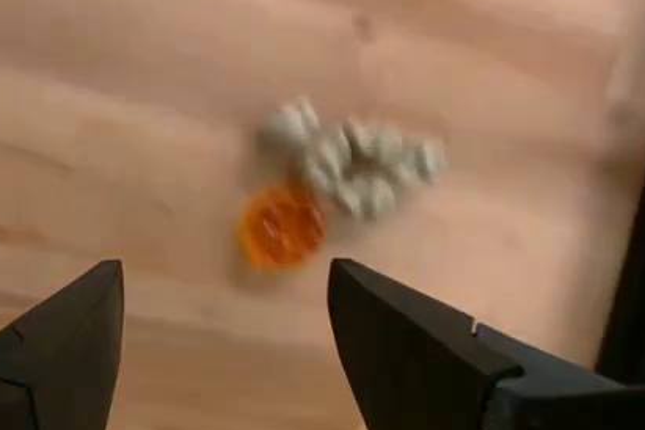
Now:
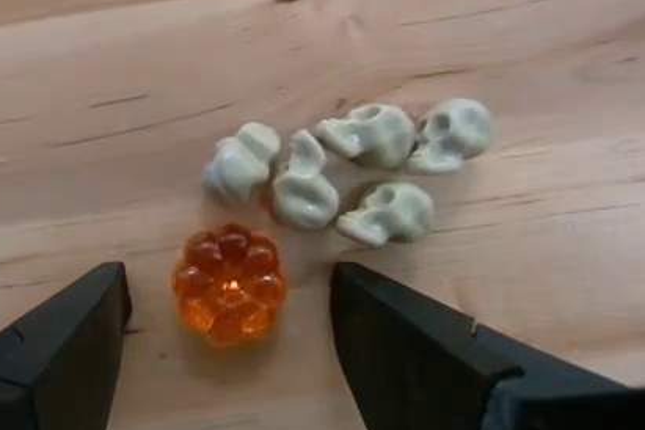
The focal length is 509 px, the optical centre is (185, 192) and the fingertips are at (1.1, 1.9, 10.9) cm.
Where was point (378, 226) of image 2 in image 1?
[358, 202]
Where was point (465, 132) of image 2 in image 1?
[429, 164]
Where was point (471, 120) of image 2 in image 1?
[434, 158]
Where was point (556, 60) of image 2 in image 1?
[496, 141]
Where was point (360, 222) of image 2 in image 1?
[351, 194]
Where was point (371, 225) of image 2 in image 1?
[354, 199]
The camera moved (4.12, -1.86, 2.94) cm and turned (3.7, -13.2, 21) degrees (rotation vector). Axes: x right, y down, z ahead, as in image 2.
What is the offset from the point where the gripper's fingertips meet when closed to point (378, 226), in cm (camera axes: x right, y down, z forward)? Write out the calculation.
Match in image 1: (358, 202)
Lens distortion: small
Without the rotation = (358, 202) rotated by (-3.7, 13.2, -21) degrees = (497, 144)
Parallax in x = 497 - 378 = 119 px
Pixels from centre = 497 - 185 = 312 px
Depth = (focal length * move right - pixels from centre * move ahead) / parallax = (509 * 4.12 - 312 * 2.94) / 119 = (2097.08 - 917.28) / 119 = 1179.8 / 119 = 9.9 cm
Right of the camera = (x - centre x) * depth / focal length = (378 - 185) * 9.9 / 509 = 3.8 cm
Down from the camera = (y - centre y) * depth / focal length = (226 - 192) * 9.9 / 509 = 0.7 cm
Offset = (right, down, depth) - fingertips = (3.8, 0.7, 9.9) - (1.1, 1.9, 10.9) = (2.7, -1.2, -1.0) cm
Between the fingers? maybe
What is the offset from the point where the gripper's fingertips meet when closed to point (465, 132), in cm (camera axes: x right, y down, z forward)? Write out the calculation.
Match in image 1: (429, 164)
Lens distortion: small
Without the rotation = (429, 164) rotated by (-3.7, 13.2, -21) degrees = (563, 74)
Parallax in x = 563 - 465 = 98 px
Pixels from centre = 563 - 185 = 378 px
Depth = (focal length * move right - pixels from centre * move ahead) / parallax = (509 * 4.12 - 378 * 2.94) / 98 = (2097.08 - 1111.32) / 98 = 985.76 / 98 = 10.1 cm
Right of the camera = (x - centre x) * depth / focal length = (465 - 185) * 10.1 / 509 = 5.6 cm
Down from the camera = (y - centre y) * depth / focal length = (132 - 192) * 10.1 / 509 = -1.2 cm
Offset = (right, down, depth) - fingertips = (5.6, -1.2, 10.1) - (1.1, 1.9, 10.9) = (4.5, -3.1, -0.8) cm
Between the fingers? no
